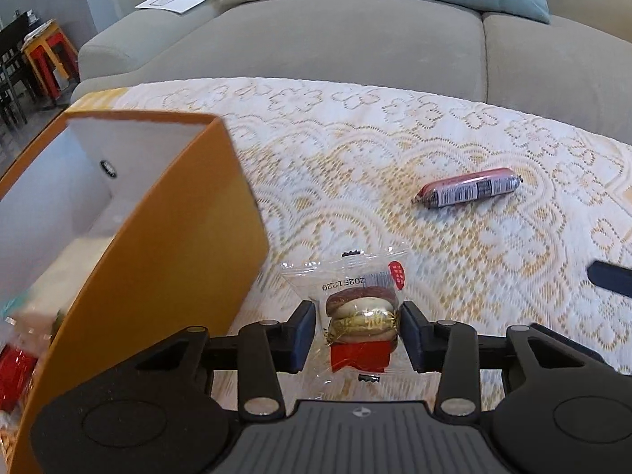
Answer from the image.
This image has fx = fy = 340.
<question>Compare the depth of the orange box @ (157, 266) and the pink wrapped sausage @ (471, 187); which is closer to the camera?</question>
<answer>the orange box</answer>
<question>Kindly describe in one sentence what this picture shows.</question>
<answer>A black gripper is positioned around a clear-wrapped snack packet on a lace-patterned cloth, with a pink wrapped sausage-shaped item beyond it, an orange box to the left and a grey sofa in the background.</answer>
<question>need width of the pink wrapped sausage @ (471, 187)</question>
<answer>2.1 cm</answer>
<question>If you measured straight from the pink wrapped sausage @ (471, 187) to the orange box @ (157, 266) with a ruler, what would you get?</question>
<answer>21.5 cm</answer>
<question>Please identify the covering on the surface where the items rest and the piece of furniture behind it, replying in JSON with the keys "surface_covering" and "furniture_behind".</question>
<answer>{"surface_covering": "white and yellowish lace-patterned cloth", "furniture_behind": "grey sofa"}</answer>
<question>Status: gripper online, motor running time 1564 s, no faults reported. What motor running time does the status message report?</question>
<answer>The reported motor running time is 1564 s.</answer>
